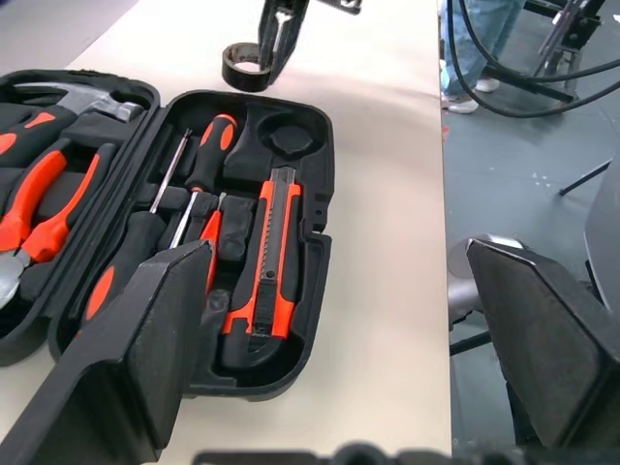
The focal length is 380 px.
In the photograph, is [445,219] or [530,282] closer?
[530,282]

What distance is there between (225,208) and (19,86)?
222 millimetres

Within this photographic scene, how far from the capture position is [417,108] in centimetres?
39.3

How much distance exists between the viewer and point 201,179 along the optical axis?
28.2 cm

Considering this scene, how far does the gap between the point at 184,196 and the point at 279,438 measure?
16.7cm

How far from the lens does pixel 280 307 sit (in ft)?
0.758

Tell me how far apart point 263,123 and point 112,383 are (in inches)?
11.38

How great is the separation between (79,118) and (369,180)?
24.2 cm

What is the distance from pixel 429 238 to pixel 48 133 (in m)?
0.305

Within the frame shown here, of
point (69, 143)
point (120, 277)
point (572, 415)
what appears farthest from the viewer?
point (69, 143)

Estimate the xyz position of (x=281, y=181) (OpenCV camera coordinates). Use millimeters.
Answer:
(-21, -40, 287)

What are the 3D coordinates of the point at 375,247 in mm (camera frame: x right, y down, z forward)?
(49, 9, 287)

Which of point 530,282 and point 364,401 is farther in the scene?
point 364,401

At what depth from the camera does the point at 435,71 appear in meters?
0.439

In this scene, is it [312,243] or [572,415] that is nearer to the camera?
[572,415]

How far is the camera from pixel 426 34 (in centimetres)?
48.9

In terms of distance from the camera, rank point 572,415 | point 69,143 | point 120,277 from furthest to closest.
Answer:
point 69,143
point 120,277
point 572,415

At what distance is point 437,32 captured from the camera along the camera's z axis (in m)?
0.494

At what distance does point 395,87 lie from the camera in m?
0.410

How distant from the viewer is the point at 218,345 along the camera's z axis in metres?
0.218

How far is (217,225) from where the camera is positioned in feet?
0.858

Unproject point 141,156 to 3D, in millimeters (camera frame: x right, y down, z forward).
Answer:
(-124, -59, 283)

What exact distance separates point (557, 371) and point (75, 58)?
1.577 ft
